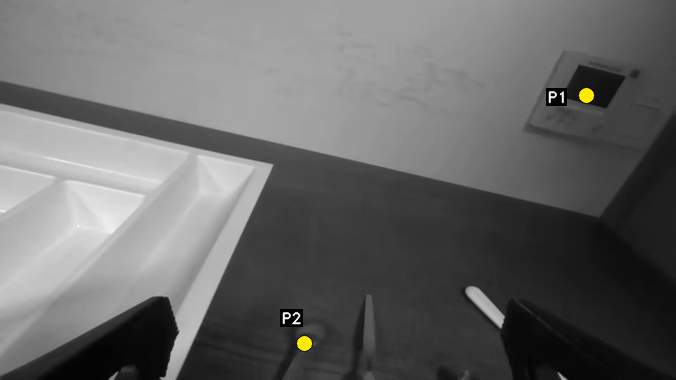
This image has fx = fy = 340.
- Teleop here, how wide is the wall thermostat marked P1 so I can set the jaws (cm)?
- 13.0 centimetres
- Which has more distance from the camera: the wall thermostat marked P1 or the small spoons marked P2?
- the wall thermostat
